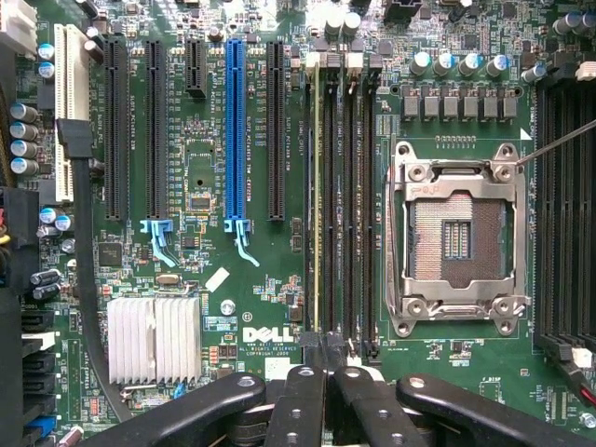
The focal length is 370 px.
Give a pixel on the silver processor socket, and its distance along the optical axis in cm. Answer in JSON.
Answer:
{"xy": [456, 238], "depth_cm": 19.2}

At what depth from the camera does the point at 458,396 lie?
0.314 feet

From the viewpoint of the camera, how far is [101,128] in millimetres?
190

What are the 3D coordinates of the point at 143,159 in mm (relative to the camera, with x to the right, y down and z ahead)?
(-80, -36, 191)

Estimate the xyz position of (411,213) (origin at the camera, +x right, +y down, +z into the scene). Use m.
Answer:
(0.059, -0.008, 0.191)

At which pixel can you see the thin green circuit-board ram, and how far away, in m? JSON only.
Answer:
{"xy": [317, 185], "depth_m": 0.188}

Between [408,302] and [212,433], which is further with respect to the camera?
[408,302]

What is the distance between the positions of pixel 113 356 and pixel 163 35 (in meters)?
0.166

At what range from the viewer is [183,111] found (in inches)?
7.52

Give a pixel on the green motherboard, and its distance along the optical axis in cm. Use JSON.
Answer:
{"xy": [232, 279], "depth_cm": 19.3}

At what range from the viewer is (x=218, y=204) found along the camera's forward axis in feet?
0.630

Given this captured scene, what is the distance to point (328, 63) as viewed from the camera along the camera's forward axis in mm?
173

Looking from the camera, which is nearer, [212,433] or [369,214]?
[212,433]

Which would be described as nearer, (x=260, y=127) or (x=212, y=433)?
(x=212, y=433)

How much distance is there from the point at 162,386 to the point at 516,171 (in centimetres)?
21.8

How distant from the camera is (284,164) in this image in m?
0.190

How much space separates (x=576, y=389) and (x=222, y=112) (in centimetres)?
22.5

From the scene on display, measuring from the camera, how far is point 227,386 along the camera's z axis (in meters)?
0.099

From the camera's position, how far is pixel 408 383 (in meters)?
0.102

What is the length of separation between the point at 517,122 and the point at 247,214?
153 mm
